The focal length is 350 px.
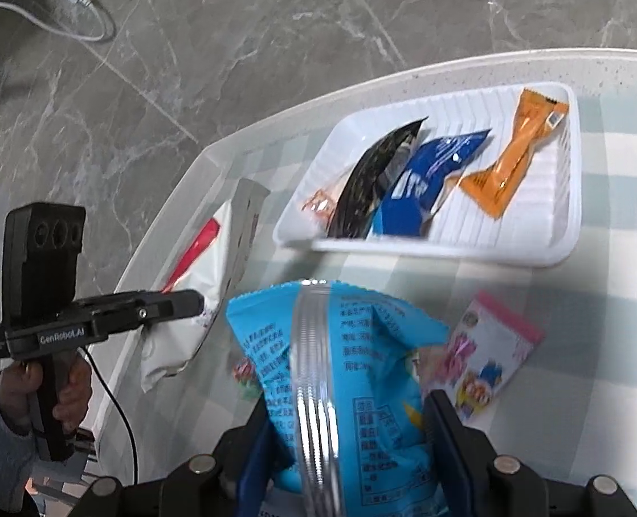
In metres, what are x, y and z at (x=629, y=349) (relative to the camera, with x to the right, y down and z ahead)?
(0.173, 0.044, 0.132)

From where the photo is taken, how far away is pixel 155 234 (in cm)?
60.2

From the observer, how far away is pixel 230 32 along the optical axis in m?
0.38

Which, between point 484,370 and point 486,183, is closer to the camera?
point 484,370

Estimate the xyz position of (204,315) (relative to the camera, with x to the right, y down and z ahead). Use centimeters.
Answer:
(-7.7, 3.7, 22.4)

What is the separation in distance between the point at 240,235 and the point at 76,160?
0.49 meters

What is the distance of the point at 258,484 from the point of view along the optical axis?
0.08m

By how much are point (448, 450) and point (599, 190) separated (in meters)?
0.23

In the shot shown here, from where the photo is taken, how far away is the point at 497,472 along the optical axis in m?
0.06

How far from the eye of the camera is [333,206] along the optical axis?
0.34m

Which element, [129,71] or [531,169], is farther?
[129,71]

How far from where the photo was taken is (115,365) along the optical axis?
528 mm

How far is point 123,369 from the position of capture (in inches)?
19.92

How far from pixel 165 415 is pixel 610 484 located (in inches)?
16.84

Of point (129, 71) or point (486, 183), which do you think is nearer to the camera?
point (486, 183)

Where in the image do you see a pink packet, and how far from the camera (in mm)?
(488,353), 179 mm

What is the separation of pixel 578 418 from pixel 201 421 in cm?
32.8

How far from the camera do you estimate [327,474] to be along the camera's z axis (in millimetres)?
76

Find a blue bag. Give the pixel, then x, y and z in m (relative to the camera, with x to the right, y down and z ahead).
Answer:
(346,405), at (0.007, 0.036, 0.081)
